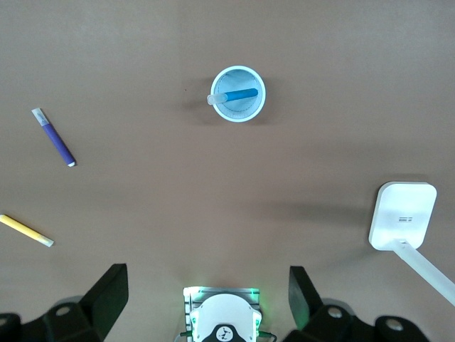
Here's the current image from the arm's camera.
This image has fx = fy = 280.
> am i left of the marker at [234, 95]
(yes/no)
yes
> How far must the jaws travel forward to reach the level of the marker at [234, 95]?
34.2 cm
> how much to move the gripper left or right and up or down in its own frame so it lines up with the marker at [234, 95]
right: 2.4 cm, then up: 15.6 cm
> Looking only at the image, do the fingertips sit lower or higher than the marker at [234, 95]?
lower
